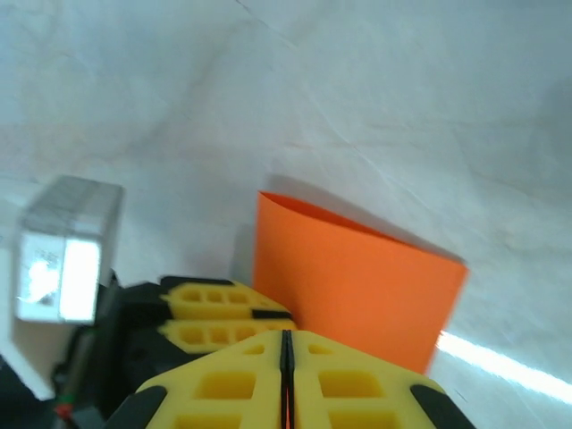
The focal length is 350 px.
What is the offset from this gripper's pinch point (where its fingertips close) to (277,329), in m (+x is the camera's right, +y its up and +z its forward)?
(-0.004, -0.019, 0.073)

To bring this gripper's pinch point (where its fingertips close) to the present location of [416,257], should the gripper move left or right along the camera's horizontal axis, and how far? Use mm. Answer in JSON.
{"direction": "right", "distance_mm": 50}

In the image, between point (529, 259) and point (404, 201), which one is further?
point (404, 201)

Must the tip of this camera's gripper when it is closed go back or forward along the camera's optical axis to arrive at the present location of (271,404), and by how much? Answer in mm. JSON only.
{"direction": "back", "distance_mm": 35}

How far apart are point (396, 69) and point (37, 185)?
417 mm

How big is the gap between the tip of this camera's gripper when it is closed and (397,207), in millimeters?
71

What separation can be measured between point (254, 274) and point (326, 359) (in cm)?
12.5

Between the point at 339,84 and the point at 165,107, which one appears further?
the point at 165,107

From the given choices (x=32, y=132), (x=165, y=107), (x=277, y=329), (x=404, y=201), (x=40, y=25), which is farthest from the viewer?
(x=32, y=132)

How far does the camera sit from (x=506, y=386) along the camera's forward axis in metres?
0.124

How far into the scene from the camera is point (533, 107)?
0.335 ft

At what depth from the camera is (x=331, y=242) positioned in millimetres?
156

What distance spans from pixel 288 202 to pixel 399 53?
0.255 ft

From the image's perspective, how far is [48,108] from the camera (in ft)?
1.070

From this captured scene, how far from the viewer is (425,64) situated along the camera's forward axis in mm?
118

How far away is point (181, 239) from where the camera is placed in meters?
0.233

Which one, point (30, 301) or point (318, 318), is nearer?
point (30, 301)

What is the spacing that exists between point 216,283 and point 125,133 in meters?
0.137

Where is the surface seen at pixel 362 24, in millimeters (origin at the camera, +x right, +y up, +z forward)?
(30, 70, 128)

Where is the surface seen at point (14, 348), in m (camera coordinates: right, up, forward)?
(-0.095, -0.047, 0.124)

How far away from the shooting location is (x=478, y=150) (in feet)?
0.372

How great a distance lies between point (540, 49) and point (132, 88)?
22.0 cm

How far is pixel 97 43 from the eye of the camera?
245 millimetres

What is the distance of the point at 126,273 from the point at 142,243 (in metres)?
0.048

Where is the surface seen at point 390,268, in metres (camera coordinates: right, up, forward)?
(0.044, -0.021, 0.141)

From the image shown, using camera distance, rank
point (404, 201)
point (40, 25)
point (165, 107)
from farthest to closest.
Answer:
1. point (40, 25)
2. point (165, 107)
3. point (404, 201)

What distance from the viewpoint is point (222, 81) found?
0.585 feet
